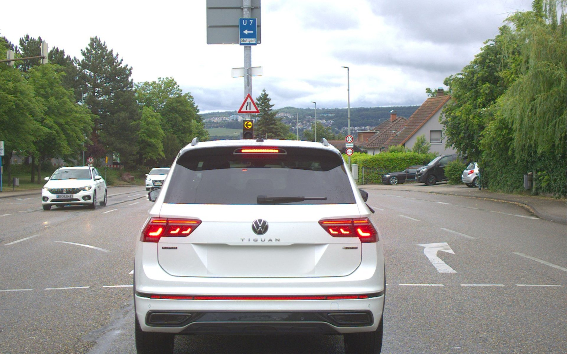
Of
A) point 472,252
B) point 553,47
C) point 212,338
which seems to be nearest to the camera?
point 212,338

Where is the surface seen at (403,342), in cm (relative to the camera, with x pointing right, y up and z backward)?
(101, -141, -844)

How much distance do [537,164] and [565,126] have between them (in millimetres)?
7288

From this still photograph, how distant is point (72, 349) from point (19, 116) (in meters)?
60.8

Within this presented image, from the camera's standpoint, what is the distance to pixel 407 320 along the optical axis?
375 inches

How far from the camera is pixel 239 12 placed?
37.0m

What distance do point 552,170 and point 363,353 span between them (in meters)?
35.3

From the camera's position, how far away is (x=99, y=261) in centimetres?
1532

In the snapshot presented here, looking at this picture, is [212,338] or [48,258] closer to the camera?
[212,338]

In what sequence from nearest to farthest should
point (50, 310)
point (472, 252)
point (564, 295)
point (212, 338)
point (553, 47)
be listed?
point (212, 338), point (50, 310), point (564, 295), point (472, 252), point (553, 47)

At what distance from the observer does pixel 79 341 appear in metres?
8.53

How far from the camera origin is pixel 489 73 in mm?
48724

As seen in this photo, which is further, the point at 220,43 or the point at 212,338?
the point at 220,43

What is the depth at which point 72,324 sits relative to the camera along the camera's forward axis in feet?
30.7

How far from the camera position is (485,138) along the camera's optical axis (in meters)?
48.3

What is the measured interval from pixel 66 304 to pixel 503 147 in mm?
35114

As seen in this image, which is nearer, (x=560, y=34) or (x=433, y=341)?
(x=433, y=341)

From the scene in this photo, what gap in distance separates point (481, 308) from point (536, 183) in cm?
3256

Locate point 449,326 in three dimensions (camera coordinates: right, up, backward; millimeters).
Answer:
(1550, -1403, -9322)

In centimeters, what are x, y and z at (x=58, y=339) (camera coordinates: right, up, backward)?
(-190, -141, -861)

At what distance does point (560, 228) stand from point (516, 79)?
66.7ft

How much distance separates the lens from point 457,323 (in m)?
9.48

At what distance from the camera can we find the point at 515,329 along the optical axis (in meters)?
9.22
